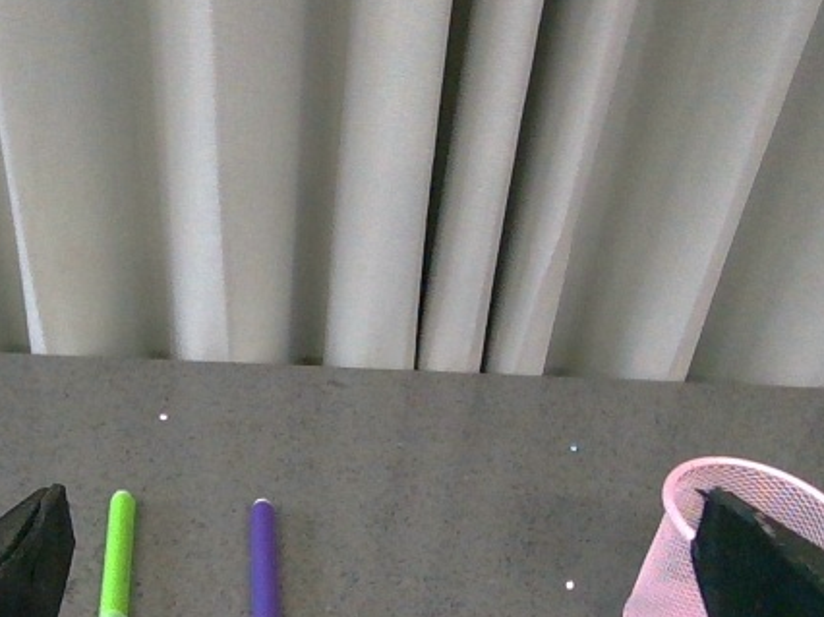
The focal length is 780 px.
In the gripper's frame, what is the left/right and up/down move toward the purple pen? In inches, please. left: 1.3 / down: 10.3
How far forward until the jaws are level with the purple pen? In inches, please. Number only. 9.4
